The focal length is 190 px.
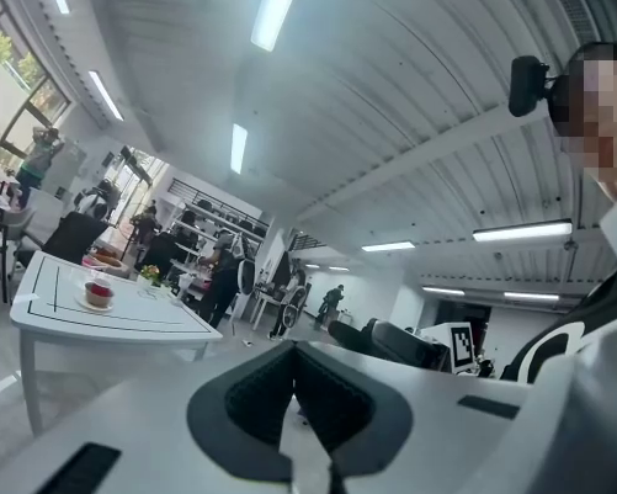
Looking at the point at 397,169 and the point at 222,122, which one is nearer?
the point at 397,169

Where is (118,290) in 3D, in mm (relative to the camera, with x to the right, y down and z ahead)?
(-875, 195, 601)

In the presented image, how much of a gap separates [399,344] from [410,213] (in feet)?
10.531

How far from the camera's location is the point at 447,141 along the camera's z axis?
1413 mm

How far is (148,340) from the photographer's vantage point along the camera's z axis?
1.443ft

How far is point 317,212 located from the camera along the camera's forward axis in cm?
390.2

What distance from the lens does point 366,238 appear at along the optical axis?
4.355 meters

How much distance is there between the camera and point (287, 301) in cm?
306.8

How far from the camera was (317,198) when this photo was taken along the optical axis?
359.1 centimetres

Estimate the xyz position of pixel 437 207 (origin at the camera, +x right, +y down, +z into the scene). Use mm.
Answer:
(1910, -587, 2468)

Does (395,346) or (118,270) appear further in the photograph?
(118,270)

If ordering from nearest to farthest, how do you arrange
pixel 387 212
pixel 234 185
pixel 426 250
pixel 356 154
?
pixel 356 154, pixel 387 212, pixel 426 250, pixel 234 185

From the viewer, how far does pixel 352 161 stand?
2370 mm

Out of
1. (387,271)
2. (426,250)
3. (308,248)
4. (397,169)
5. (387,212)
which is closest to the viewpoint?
(397,169)

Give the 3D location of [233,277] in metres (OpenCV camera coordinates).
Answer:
(-0.935, 0.385, 2.185)

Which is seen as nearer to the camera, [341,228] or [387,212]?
[387,212]

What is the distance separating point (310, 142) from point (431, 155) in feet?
4.740

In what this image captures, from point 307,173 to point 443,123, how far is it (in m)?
2.036

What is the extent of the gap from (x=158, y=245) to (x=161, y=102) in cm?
242.4

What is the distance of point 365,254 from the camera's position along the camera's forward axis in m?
5.302

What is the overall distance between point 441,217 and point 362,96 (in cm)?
215.5

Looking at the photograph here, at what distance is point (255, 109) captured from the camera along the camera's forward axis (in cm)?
196.0

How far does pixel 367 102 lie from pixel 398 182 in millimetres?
1194
